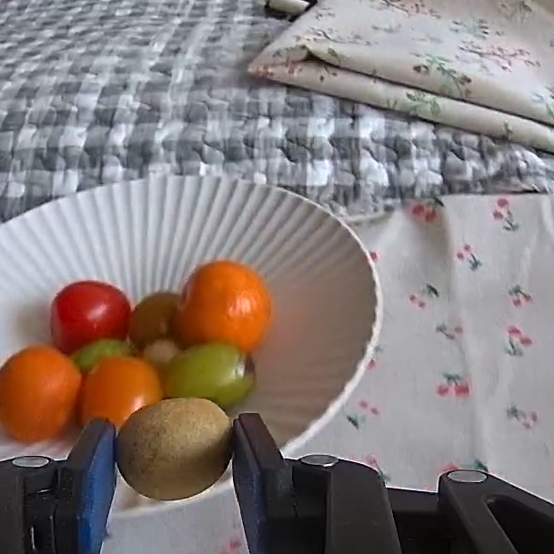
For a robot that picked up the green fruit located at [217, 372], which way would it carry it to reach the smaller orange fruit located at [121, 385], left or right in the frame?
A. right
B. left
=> B
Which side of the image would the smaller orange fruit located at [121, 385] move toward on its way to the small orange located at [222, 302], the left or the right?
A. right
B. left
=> A
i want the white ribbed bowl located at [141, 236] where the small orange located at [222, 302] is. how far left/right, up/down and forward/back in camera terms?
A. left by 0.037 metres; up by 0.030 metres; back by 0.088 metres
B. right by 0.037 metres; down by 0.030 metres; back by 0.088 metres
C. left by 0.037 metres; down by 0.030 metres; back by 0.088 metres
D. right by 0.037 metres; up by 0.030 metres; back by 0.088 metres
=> B
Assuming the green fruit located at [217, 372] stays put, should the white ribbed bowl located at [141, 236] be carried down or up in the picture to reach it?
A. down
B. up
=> A
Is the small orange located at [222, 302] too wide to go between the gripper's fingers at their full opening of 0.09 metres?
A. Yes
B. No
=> B
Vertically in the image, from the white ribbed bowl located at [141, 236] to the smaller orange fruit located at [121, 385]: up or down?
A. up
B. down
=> B
